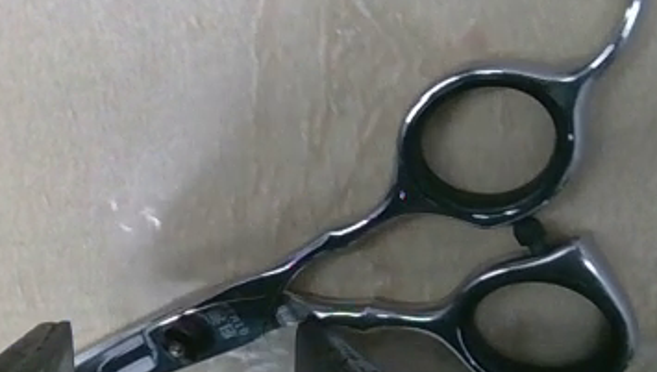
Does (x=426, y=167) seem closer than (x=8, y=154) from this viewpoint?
Yes

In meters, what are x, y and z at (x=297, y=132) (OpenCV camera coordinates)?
(-0.006, -0.009, 0.136)

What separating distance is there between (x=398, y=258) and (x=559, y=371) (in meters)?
0.032

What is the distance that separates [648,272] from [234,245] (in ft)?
0.223

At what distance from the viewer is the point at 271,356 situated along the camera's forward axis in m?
0.157

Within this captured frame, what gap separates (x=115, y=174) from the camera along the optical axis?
151 millimetres

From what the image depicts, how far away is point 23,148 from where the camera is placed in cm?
15.5

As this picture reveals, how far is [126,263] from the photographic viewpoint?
15.9 cm

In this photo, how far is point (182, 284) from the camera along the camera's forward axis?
157 millimetres

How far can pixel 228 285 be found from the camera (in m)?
0.152

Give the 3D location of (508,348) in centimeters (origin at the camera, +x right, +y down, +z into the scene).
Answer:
(2.9, 2.7, 14.1)

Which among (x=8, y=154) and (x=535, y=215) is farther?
(x=8, y=154)

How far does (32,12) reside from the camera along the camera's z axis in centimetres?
14.1

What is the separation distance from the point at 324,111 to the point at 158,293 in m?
0.054

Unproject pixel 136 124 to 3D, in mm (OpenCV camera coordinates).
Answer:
(-36, -11, 145)

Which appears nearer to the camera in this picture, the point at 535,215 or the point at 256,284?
the point at 535,215

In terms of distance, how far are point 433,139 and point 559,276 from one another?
2.9 cm

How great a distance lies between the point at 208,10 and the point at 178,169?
0.030m

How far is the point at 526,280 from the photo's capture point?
0.440 feet

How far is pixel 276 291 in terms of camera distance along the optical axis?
5.85 inches

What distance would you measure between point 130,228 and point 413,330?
2.25 inches
